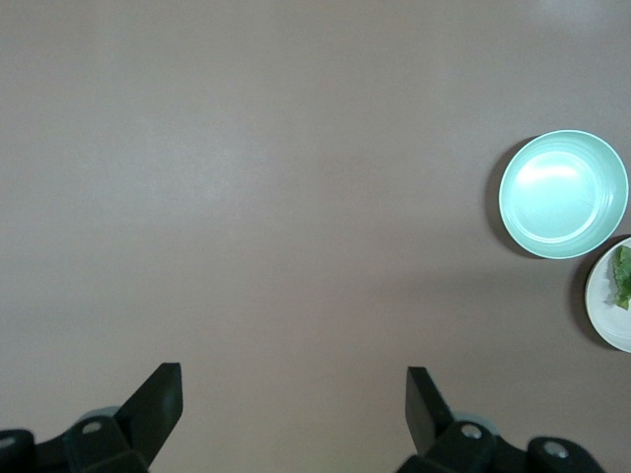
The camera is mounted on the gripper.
In this image, the depth of the spot at pixel (183,260) is roughly sixty-three centimetres.
The distance between the lens and the spot at pixel (537,301) is sixty-three centimetres.
Relative to the camera, the spot at pixel (524,91) sits at a depth of fifty-nine centimetres.
Seen from the camera, the spot at pixel (216,393) lies at a depth of sixty-six centimetres.
The camera is separated from the spot at pixel (37,363) by sixty-six centimetres.
